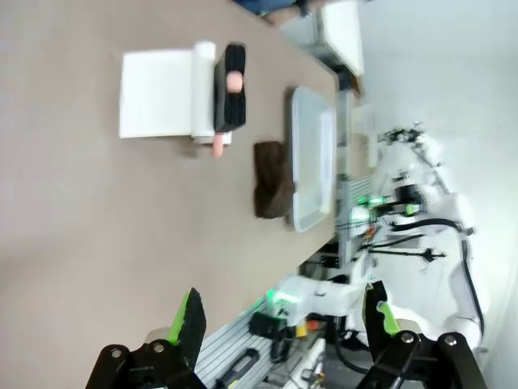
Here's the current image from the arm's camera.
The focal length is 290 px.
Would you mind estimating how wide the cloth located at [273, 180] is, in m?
0.07

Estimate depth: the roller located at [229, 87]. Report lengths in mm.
264

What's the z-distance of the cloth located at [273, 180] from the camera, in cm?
58

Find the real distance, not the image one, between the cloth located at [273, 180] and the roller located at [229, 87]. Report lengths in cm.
33

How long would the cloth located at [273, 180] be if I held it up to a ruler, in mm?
158

